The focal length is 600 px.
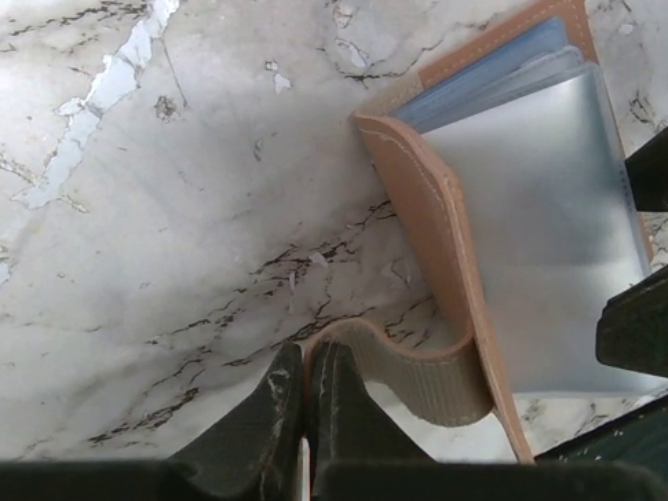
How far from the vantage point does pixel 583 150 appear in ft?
0.476

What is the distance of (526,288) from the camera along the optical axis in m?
0.161

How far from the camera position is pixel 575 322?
6.36 inches

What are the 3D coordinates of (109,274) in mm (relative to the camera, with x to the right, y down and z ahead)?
(-56, 6, 150)

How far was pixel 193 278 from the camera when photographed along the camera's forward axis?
0.522ft

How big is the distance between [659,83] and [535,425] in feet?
0.439

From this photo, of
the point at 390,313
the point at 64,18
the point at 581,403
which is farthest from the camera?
the point at 581,403

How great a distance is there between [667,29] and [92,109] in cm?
19.3

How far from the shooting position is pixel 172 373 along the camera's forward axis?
0.529ft

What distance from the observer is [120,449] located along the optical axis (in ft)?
0.522

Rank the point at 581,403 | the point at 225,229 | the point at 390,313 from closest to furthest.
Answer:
the point at 225,229 → the point at 390,313 → the point at 581,403

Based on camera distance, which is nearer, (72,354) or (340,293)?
(72,354)

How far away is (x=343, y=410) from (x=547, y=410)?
0.507ft

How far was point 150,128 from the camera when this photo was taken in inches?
5.84

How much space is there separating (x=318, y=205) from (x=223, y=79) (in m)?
0.042

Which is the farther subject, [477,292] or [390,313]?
[390,313]

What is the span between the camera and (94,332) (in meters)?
0.151

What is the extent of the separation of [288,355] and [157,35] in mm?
82

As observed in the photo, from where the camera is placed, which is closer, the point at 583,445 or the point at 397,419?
the point at 397,419

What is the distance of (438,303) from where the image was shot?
189 mm

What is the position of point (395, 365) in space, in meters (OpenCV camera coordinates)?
(0.018, 0.032, 0.166)

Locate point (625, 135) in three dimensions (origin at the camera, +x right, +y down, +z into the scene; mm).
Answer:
(105, -41, 213)

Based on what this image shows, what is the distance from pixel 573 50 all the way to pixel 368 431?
4.38 inches
